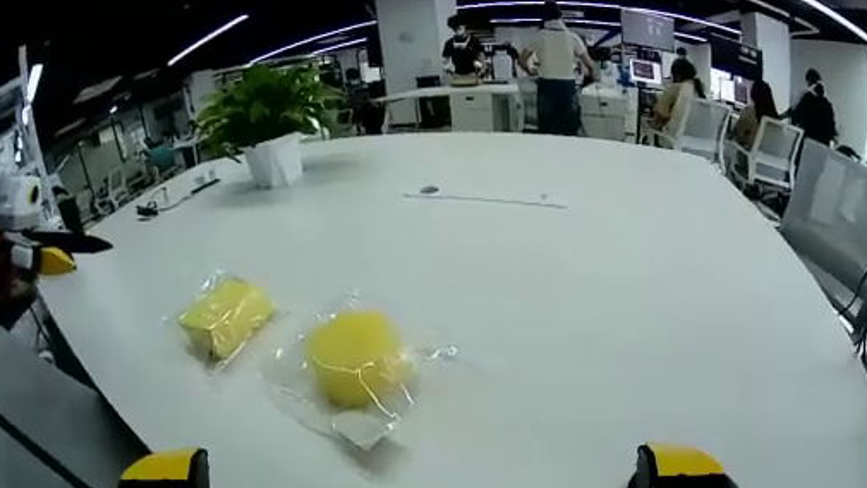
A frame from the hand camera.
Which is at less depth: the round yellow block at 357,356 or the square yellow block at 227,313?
the round yellow block
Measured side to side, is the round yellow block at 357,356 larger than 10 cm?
no
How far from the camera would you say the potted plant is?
~68.4 cm
